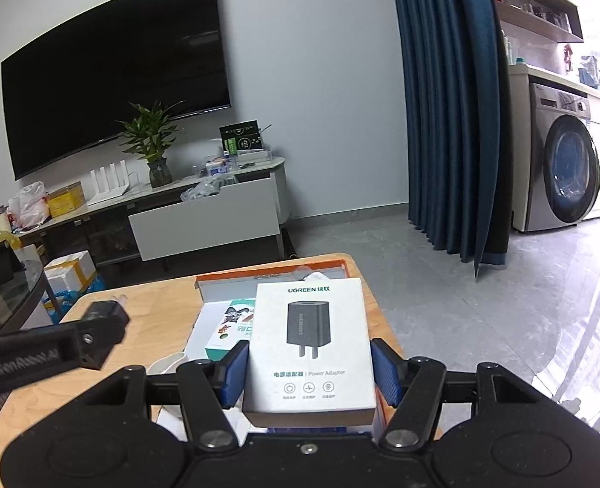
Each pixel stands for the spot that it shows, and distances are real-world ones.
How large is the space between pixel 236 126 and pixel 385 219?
0.98m

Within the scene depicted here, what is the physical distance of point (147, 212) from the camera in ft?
3.79

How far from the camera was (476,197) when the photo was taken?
111.3 centimetres

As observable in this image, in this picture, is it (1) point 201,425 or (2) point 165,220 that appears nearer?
(1) point 201,425

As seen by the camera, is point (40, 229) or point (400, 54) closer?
point (40, 229)

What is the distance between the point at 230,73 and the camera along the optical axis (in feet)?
4.62

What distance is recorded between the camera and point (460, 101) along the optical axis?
1.03 metres

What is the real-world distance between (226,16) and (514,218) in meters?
1.84

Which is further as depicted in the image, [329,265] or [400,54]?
[400,54]

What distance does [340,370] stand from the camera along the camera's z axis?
11.6cm

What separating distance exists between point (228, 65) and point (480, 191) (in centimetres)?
128.8

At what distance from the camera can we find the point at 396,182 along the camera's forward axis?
1.74 m

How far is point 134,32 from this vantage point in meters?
1.18

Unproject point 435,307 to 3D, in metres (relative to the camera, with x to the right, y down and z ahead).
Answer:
(0.465, 0.210, 1.004)

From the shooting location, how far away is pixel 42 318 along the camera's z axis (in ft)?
2.02

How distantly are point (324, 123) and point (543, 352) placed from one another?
1.41 metres

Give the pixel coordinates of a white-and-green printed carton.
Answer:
[233, 329]

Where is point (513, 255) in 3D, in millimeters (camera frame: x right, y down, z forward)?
(994, 33, 1237)
